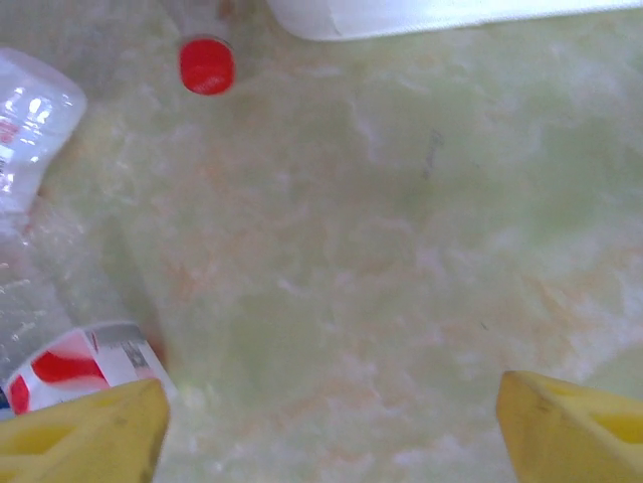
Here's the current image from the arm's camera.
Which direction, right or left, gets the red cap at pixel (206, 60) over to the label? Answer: Left.
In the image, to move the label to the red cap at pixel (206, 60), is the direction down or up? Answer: Up.
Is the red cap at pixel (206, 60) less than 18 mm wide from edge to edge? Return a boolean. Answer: False
